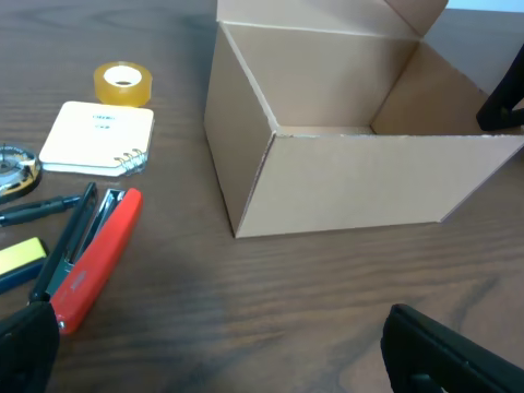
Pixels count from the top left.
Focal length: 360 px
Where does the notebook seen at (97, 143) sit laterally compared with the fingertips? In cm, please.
left 9.7 cm
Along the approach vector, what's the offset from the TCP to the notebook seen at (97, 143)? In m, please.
0.206 m
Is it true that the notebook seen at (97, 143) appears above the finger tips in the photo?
yes
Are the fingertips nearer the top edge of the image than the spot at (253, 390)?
yes
